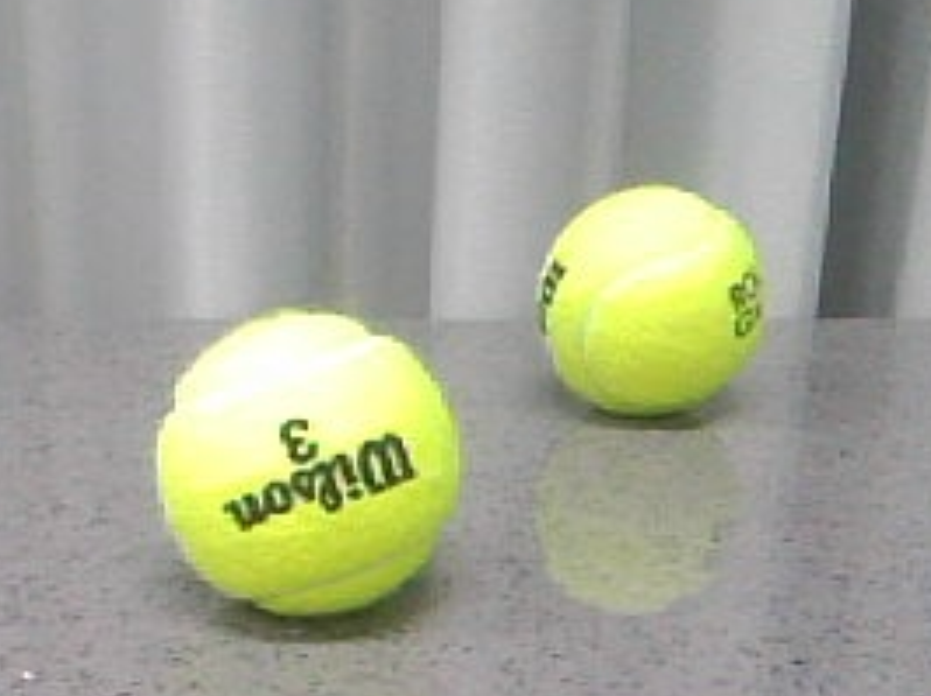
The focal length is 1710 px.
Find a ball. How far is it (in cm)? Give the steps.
Location: (309, 445)
Opposite edges: (240, 596), (372, 333)
Apparent size = sqrt((372 - 240)^2 + (596 - 333)^2) = 294 px
Real size ≈ 6.3 cm
Distance = focal length * real size / apparent size = 1710 * 6.3 / 294 = 36.6 cm
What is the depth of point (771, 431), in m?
0.51
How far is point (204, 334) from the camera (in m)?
0.62
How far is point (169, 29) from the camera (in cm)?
60.3
